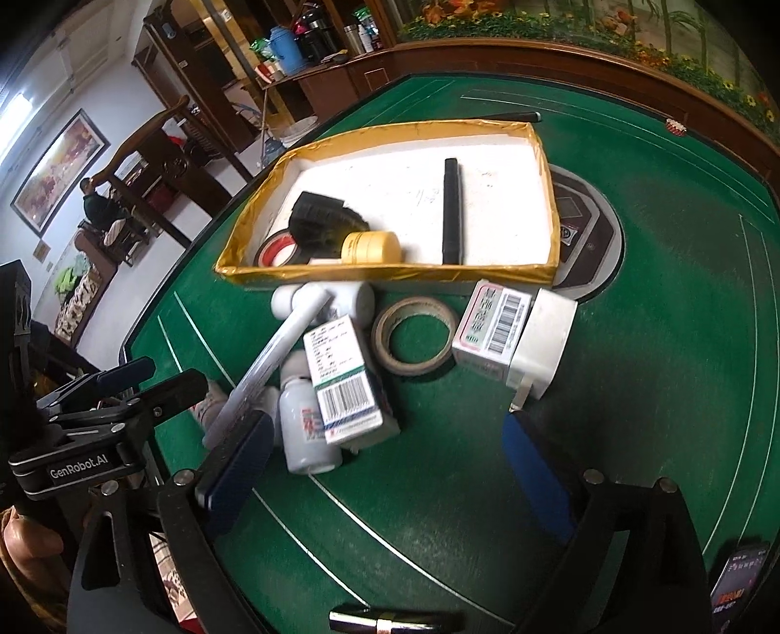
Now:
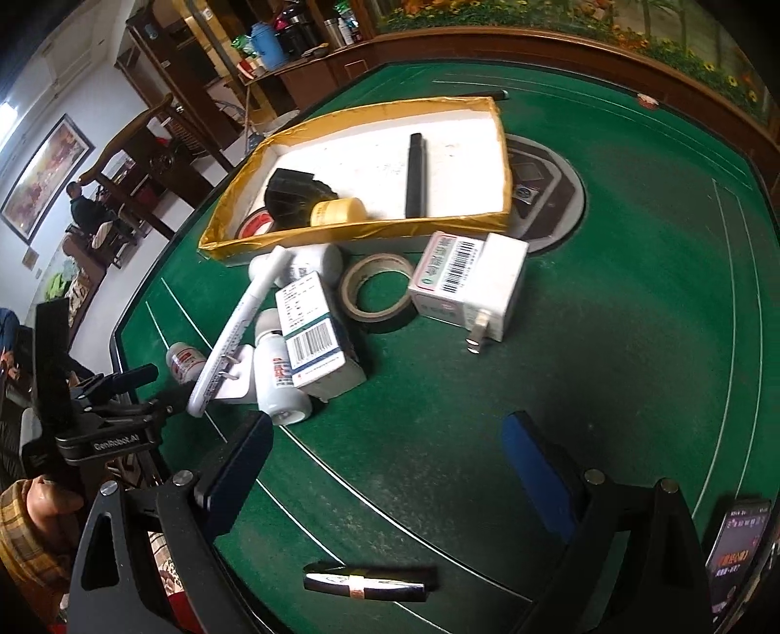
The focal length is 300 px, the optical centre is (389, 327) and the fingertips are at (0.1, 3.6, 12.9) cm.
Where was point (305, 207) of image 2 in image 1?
[334, 236]
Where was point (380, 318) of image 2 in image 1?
[417, 371]
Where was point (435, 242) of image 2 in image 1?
[479, 293]
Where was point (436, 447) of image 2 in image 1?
[469, 502]
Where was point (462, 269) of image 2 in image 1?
[508, 327]
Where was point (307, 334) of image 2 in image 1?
[341, 387]
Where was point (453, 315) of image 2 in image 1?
[495, 372]
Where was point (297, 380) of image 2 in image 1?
[329, 436]
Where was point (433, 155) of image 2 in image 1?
[469, 183]
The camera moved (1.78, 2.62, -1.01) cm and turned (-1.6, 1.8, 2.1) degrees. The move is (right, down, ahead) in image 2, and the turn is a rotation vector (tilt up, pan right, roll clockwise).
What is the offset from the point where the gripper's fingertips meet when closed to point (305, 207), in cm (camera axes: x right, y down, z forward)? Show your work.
Same point in image 1: (334, 236)
Lens distortion: too large to triangulate
Depth ~ 23.0 cm
Right of the camera ~ -7.0 cm
Down from the camera ~ -10.1 cm
Offset = (right, down, depth) - fingertips = (-7.0, -10.1, 23.0) - (0.1, 3.6, 12.9) = (-7.1, -13.7, 10.1) cm
Is that point where the fingertips would close? no
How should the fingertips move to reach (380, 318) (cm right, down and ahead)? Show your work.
Same point in image 1: (417, 371)
Lens distortion: small
Corrected for the turn = (417, 371) rotated by (1.6, -1.8, -2.1) degrees = (409, 362)
Shift in y = 362 - 318 = 44 px
Pixels from centre = 362 - 327 = 35 px
Depth = (focal length * move down - pixels from centre * move ahead) / shift = (300 * 2.62 - 35 * (-1.01)) / 44 = (786 - (-35.35)) / 44 = 821.35 / 44 = 18.7 cm
Right of the camera = (x - centre x) * depth / focal length = (380 - 389) * 18.7 / 300 = -0.6 cm
Down from the camera = (y - centre y) * depth / focal length = (318 - 327) * 18.7 / 300 = -0.6 cm
Offset = (right, down, depth) - fingertips = (-0.6, -0.6, 18.7) - (0.1, 3.6, 12.9) = (-0.7, -4.2, 5.8) cm
Is that point where the fingertips would close? no
